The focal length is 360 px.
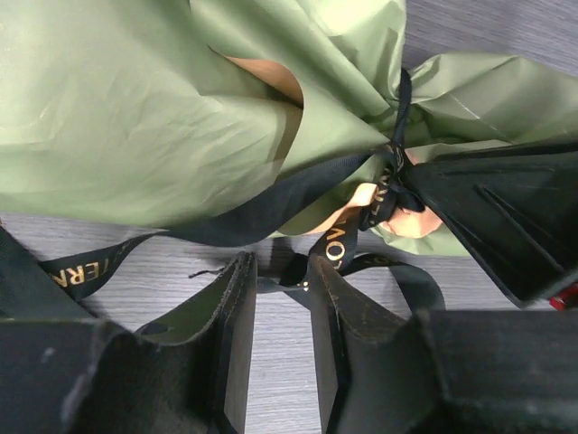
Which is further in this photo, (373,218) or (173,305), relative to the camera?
(173,305)

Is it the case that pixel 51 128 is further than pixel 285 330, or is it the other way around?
pixel 285 330

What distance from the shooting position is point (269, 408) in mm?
252

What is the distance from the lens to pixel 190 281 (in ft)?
0.701

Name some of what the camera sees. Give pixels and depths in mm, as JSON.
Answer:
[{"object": "bouquet", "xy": [136, 117], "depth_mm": 131}, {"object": "loose ribbon", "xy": [271, 199], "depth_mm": 157}]

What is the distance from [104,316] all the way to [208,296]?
0.140m

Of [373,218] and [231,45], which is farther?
[373,218]

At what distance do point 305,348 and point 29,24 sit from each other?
22.7 centimetres

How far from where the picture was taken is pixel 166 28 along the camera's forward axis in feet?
0.405

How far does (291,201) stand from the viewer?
0.530ft

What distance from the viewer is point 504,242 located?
14.8 centimetres

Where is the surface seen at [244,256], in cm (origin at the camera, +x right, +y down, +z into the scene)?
(-1.8, 1.5, 13.9)

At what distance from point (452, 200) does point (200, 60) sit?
0.403 feet

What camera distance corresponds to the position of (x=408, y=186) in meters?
0.177

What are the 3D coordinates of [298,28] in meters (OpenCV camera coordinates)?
(0.004, -0.080, 0.149)

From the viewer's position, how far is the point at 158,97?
12.9 centimetres

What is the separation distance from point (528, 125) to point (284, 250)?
15.2 centimetres

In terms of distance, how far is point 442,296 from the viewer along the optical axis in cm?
25.4
